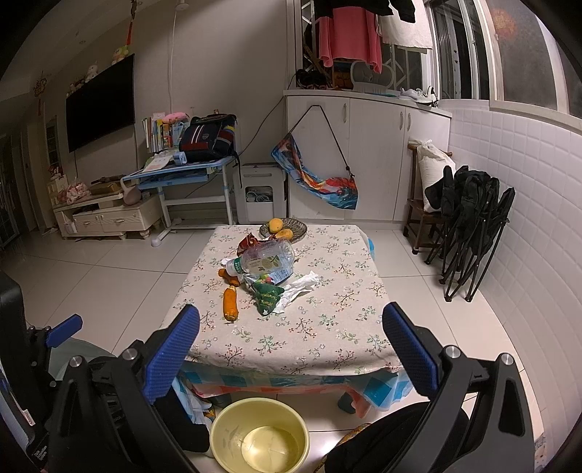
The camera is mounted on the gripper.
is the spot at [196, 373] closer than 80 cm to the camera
yes
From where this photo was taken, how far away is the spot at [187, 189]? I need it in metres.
Estimated at 1.650 m.
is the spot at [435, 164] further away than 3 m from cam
no
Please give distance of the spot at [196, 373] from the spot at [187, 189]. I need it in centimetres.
I'd say 158.7 cm.
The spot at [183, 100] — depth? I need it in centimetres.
Looks like 135.0 cm.
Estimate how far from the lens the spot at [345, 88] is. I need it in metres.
It's about 1.370 m away.
